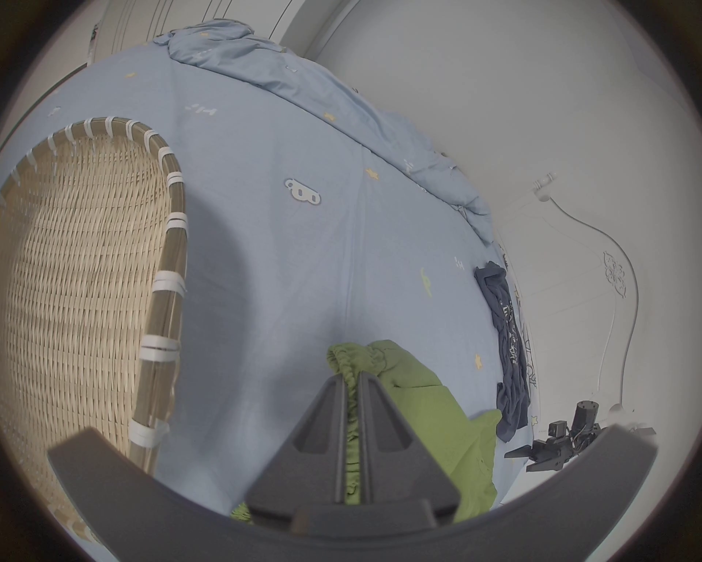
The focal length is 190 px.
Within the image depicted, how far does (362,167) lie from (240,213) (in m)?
0.272

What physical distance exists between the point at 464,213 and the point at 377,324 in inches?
28.21

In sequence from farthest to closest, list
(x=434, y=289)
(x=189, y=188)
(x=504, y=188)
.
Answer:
(x=504, y=188), (x=434, y=289), (x=189, y=188)

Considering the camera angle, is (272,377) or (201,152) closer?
(272,377)

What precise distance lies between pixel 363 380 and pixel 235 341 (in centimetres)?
10.4

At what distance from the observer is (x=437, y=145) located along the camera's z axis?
116.6 centimetres

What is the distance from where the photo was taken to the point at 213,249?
139 mm

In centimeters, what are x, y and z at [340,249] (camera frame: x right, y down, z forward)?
(-1.3, -3.8, 22.4)

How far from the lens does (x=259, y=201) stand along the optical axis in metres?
0.182

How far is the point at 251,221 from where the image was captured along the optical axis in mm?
169

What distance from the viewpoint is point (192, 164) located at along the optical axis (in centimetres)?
14.6

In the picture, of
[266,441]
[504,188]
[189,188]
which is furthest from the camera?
[504,188]

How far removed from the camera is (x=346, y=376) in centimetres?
8.8

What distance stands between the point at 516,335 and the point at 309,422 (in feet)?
2.660

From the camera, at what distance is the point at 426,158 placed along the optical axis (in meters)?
0.485

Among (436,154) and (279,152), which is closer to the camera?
(279,152)

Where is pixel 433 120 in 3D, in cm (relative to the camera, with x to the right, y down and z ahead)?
(57.9, -112.9, 102.0)

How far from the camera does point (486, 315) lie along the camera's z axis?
0.454 m

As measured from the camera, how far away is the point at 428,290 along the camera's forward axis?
1.009 feet

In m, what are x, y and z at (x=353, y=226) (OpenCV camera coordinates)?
(0.003, -0.075, 0.254)

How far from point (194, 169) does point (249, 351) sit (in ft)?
0.638

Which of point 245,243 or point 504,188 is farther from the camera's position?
point 504,188

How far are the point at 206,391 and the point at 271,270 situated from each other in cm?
11.2
